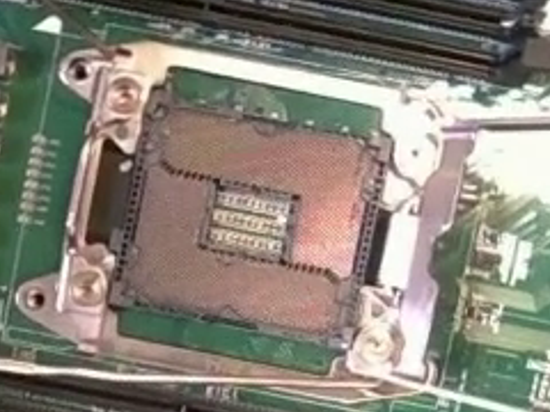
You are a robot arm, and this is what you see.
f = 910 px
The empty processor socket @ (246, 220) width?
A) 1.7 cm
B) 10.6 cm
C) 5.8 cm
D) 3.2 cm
C)
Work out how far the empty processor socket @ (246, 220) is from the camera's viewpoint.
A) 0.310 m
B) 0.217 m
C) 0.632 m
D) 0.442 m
B)
